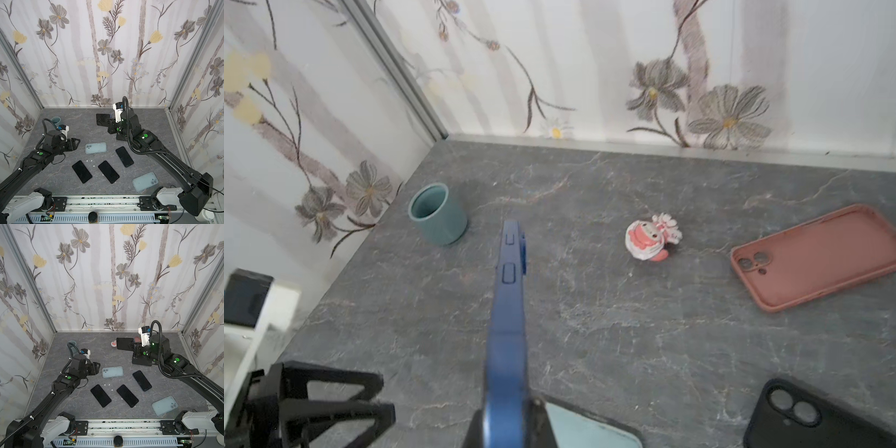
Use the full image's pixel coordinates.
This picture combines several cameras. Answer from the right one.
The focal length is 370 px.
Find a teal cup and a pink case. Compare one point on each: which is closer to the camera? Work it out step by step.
Teal cup: pixel (439, 215), depth ≈ 58.4 cm
Pink case: pixel (823, 267), depth ≈ 38.6 cm
Comparison: 38.6 < 58.4
Closer: pink case
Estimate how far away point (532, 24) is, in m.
0.562
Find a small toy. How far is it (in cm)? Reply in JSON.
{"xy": [650, 238], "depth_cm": 44.5}
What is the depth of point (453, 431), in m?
0.442
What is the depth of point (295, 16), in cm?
61.9
